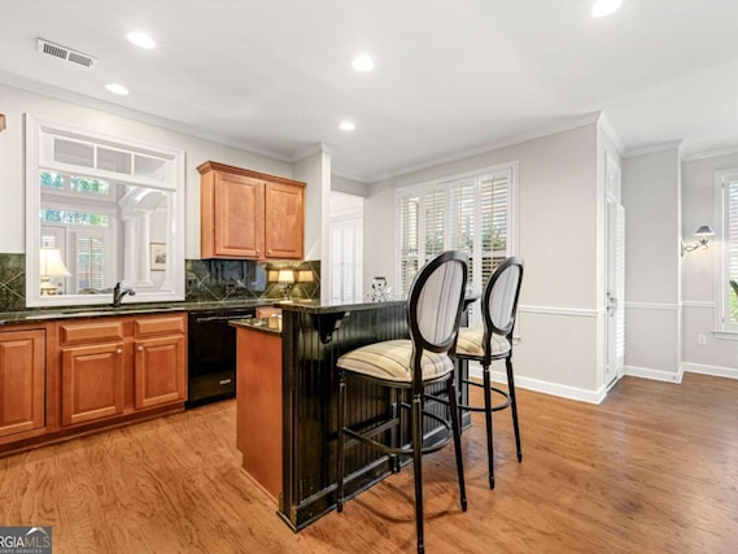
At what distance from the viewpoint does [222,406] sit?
3485 mm

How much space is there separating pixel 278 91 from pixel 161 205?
1.84m

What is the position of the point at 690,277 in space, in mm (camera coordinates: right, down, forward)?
(4140, 0, 4472)

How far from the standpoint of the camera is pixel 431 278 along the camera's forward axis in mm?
1632

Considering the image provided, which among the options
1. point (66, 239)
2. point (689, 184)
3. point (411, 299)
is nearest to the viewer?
point (411, 299)

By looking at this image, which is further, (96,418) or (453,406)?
(96,418)

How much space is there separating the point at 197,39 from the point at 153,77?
2.43 ft

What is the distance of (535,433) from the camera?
2764mm

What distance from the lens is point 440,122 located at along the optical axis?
372 centimetres

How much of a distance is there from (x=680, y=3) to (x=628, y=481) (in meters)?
2.79

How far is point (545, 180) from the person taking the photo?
149 inches

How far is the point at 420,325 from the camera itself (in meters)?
1.65

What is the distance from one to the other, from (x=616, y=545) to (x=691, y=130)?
422 cm

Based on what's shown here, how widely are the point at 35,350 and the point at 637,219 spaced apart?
600 centimetres

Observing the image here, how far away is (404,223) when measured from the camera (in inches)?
211

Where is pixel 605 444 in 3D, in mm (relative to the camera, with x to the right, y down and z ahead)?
(1730, 1223, 2571)

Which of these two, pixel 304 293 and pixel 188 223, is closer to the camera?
pixel 188 223

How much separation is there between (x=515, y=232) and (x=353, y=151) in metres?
2.26

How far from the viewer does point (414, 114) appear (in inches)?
140

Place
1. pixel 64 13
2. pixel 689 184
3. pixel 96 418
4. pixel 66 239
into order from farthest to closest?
pixel 689 184, pixel 66 239, pixel 96 418, pixel 64 13

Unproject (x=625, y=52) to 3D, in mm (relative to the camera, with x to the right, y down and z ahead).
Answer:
(1793, -1563, 2444)

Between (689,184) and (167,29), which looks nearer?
(167,29)

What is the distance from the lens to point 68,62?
2.75 meters
